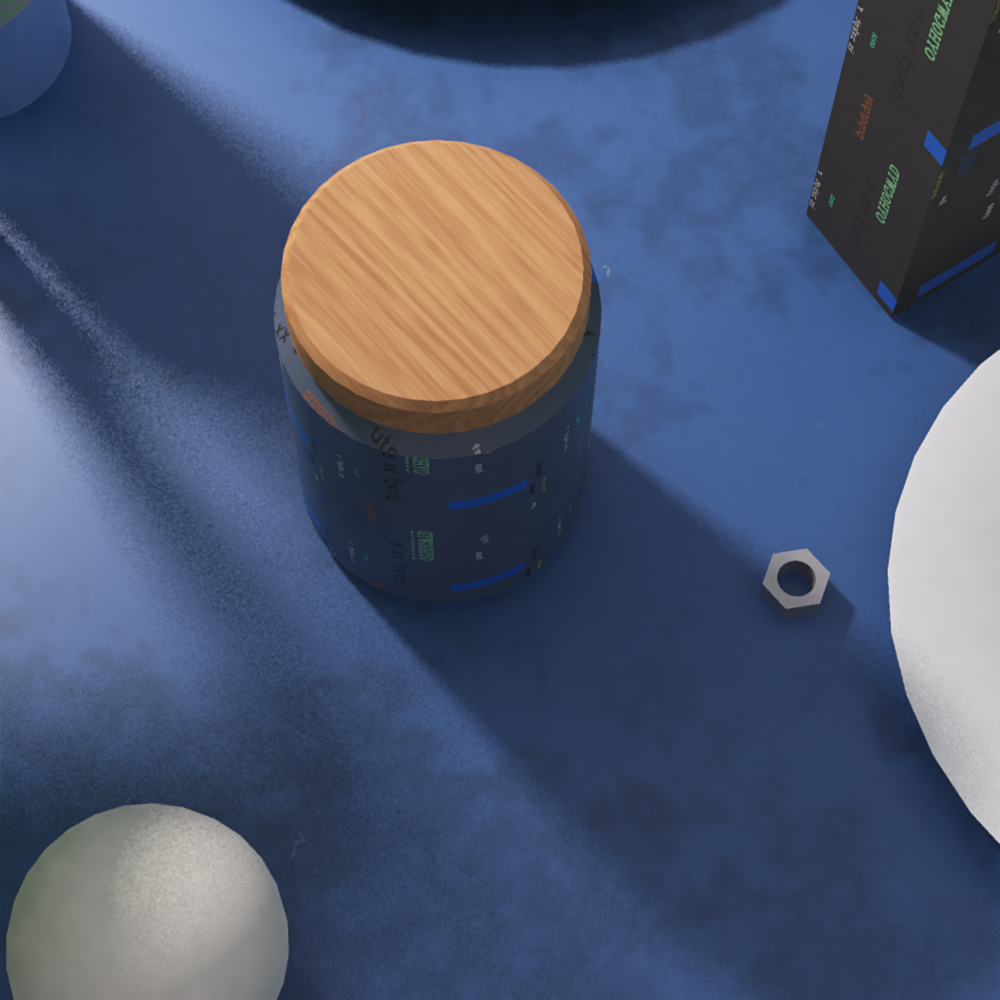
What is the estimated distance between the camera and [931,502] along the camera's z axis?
63.1 cm

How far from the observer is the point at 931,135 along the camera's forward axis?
591 millimetres

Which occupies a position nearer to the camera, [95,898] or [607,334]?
[95,898]

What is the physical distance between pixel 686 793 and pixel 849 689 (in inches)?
2.07

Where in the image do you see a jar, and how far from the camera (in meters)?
(439,367), 0.531 meters

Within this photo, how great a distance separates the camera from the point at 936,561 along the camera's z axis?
0.625 meters

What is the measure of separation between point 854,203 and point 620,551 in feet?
0.381

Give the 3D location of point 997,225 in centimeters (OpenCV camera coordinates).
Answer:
(13.9, -7.6, 65.7)

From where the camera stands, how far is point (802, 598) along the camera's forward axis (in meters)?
0.626

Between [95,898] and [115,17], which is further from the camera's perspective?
[115,17]

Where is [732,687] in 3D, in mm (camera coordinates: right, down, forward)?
(62, 50, 625)

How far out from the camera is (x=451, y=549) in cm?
59.4

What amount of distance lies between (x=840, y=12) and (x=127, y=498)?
26.1 cm

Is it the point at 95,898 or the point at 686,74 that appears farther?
the point at 686,74

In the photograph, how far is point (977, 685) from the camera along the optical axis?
61.3 cm

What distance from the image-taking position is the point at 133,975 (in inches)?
20.82

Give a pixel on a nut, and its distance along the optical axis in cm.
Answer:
[802,567], 63.3 cm

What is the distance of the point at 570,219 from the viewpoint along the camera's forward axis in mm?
547

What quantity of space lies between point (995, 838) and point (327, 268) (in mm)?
221
